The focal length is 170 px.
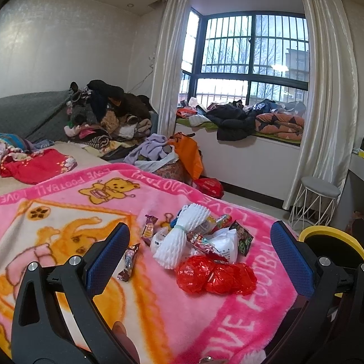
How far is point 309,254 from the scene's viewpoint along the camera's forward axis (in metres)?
0.07

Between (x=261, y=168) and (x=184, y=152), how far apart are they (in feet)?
2.50

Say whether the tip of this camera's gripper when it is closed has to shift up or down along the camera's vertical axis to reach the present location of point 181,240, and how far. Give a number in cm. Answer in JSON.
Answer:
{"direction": "down", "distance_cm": 6.3}

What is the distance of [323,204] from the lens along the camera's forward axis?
107.6 cm

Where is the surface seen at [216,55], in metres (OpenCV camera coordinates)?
(0.491, -1.974, 2.141)

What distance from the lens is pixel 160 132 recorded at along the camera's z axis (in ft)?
6.28

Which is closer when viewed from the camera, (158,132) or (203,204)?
(203,204)

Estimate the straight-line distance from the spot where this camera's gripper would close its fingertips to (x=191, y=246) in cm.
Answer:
17.6

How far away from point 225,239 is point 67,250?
0.33 metres

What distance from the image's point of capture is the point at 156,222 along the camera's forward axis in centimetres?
43.4

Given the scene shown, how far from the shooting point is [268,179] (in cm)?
152.0

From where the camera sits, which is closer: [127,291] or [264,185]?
[127,291]

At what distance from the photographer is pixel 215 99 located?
235.5 cm

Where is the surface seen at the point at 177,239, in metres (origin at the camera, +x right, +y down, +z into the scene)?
(-0.009, 0.093, 0.267)

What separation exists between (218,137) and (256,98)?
980mm

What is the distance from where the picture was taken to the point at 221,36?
1.98 meters

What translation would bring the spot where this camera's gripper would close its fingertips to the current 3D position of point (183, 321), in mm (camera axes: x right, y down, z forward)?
(-15, 173, 62)

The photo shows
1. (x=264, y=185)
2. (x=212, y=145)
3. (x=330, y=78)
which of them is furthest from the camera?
(x=212, y=145)

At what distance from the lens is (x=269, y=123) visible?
138.1 centimetres

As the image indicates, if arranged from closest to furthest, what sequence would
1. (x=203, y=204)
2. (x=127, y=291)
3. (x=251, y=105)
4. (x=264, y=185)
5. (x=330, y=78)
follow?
1. (x=127, y=291)
2. (x=203, y=204)
3. (x=330, y=78)
4. (x=264, y=185)
5. (x=251, y=105)

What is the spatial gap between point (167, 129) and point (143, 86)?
0.76 meters

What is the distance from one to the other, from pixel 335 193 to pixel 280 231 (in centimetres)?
129.0

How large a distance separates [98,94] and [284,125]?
5.931ft

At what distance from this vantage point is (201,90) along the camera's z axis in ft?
8.05

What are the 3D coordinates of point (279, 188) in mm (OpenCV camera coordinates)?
(930, 59, 1470)

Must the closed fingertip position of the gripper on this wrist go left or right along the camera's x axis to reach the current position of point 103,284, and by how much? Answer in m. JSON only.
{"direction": "left", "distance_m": 0.053}

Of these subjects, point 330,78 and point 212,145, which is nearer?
point 330,78
